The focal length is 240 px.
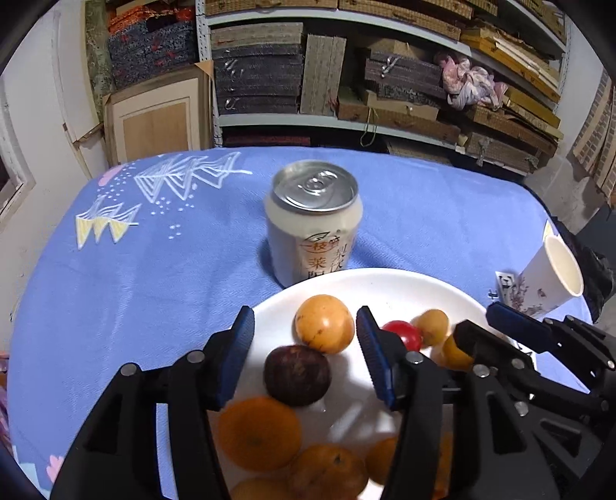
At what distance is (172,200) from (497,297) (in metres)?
0.391

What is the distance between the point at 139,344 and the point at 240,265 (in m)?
0.117

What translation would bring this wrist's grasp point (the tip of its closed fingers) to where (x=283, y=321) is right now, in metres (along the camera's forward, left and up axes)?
(0.018, 0.013, -0.009)

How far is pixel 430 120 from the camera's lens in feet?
2.864

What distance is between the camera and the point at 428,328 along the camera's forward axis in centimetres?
14.5

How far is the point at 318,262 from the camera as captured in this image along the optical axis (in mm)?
154

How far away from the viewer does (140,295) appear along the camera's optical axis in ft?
0.588

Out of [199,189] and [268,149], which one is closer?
[199,189]

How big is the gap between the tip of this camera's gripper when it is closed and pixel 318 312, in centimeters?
1.2

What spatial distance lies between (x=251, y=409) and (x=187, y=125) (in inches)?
42.87

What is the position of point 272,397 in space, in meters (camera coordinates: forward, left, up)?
(0.126, 0.020, -0.089)

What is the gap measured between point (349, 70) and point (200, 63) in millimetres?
679

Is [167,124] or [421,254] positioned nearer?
[421,254]

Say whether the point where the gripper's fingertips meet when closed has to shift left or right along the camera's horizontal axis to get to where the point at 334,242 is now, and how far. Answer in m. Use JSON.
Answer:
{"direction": "right", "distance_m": 0.019}

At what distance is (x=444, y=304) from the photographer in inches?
6.33

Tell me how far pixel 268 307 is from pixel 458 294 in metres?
0.145

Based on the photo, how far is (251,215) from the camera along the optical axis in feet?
0.769

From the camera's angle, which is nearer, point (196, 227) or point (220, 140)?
point (196, 227)

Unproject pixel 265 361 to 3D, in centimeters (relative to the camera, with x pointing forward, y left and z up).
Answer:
(13.5, 2.4, -6.7)

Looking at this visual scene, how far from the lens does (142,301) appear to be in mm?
177

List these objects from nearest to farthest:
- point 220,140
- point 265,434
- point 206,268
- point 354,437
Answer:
point 265,434
point 354,437
point 206,268
point 220,140

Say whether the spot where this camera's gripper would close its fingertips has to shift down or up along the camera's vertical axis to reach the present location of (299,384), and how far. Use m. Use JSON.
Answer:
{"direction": "down", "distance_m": 0.042}

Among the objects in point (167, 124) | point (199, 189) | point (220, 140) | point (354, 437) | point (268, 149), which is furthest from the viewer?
point (220, 140)

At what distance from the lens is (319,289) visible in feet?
0.515

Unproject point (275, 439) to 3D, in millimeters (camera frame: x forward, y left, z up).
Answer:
(90, 14, -93)

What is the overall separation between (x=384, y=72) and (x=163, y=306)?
109.5 centimetres

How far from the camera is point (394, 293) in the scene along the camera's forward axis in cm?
16.7
